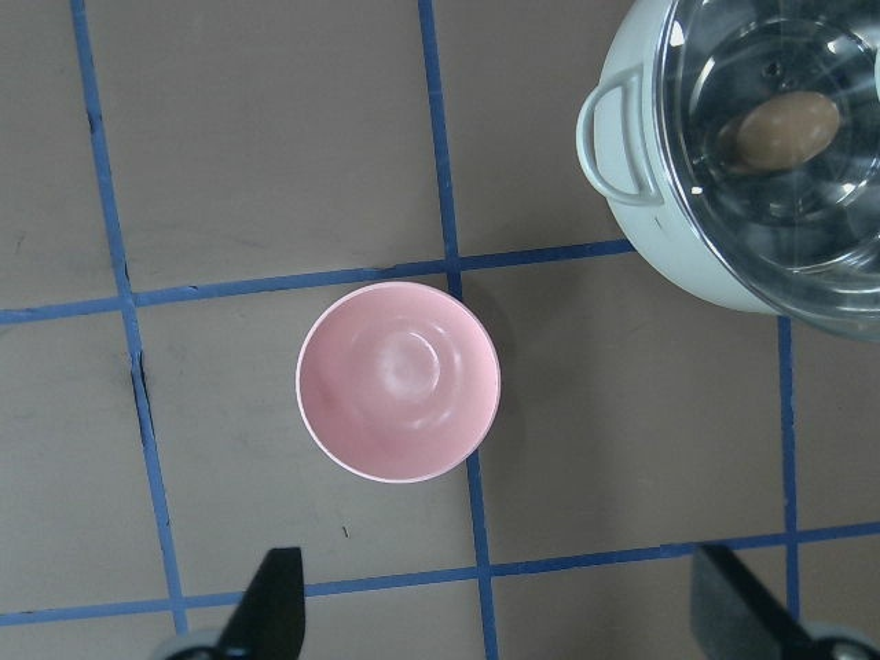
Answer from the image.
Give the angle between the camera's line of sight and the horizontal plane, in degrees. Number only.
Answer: 83
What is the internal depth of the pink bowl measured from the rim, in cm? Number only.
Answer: 4.6
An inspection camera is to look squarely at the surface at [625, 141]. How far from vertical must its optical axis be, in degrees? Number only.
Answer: 76
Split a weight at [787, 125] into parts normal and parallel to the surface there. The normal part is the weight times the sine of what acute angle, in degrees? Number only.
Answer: 74
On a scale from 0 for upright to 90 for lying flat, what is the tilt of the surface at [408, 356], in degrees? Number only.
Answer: 88
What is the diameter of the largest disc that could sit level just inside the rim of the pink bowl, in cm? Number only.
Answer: 12.4
